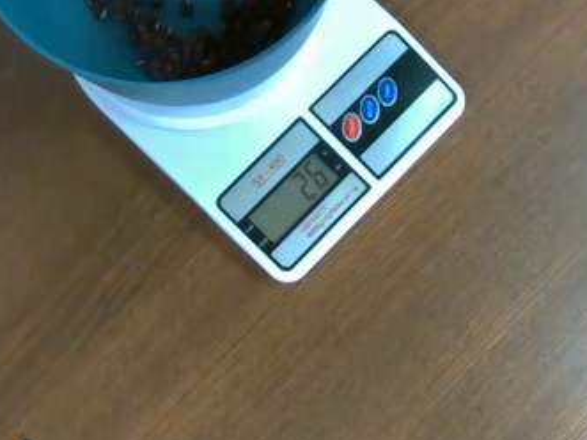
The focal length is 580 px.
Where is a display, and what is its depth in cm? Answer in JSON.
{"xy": [311, 180], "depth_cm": 31.9}
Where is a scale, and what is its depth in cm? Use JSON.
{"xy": [286, 155], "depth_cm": 31.7}
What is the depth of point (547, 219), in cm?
33.7
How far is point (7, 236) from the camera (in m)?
0.33
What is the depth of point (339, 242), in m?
0.33
